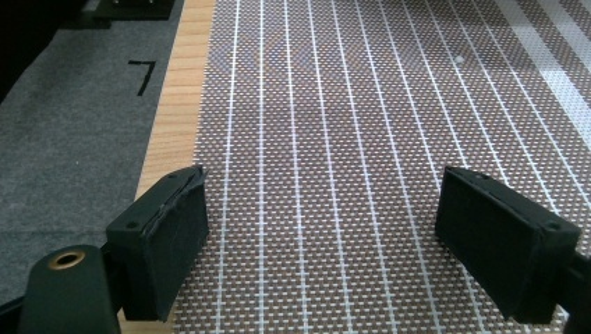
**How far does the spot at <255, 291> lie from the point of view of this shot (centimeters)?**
Somewhere near 9.4 cm.

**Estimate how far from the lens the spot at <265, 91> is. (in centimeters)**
About 13.4 cm.

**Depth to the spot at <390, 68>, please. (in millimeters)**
It's about 139 mm away.

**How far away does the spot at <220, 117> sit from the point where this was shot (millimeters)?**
Approximately 127 mm.

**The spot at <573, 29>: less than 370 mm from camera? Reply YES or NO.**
YES.

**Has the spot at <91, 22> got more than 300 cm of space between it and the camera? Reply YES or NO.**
NO.

